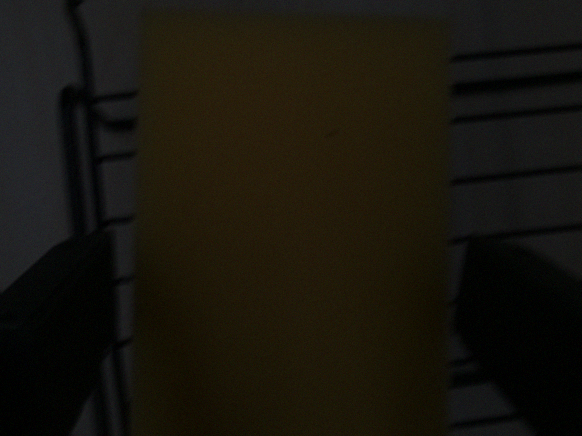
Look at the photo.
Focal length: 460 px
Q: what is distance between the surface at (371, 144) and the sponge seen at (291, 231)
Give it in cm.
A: 2.6
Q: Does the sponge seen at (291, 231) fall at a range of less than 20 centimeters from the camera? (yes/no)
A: yes
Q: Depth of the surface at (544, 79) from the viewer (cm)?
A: 18.3
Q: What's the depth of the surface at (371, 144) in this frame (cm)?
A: 10.3
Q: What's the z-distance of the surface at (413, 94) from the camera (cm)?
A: 10.5
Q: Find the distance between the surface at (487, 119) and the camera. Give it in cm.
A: 18.0
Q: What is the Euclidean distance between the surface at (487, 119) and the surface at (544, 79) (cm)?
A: 2.7
